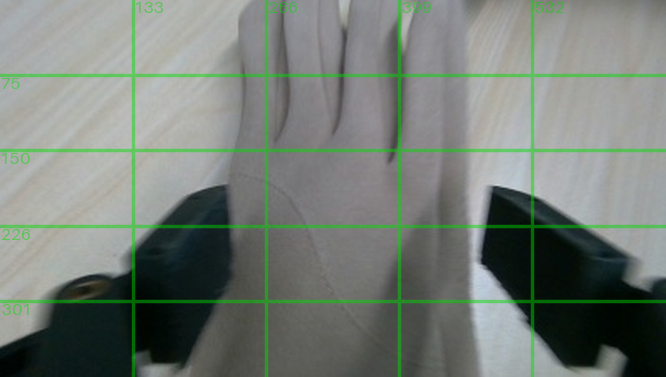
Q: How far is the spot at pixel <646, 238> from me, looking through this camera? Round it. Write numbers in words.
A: sixteen centimetres
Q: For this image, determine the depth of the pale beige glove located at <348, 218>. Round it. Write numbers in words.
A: fourteen centimetres
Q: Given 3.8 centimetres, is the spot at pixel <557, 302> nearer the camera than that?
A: nope
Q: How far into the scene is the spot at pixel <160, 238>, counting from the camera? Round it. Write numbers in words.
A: seven centimetres
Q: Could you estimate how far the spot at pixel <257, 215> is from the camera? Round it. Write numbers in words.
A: fourteen centimetres
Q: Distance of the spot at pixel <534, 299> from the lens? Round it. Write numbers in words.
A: eight centimetres
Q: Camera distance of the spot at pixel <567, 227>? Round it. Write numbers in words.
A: seven centimetres
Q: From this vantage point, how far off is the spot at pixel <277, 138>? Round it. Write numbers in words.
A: sixteen centimetres
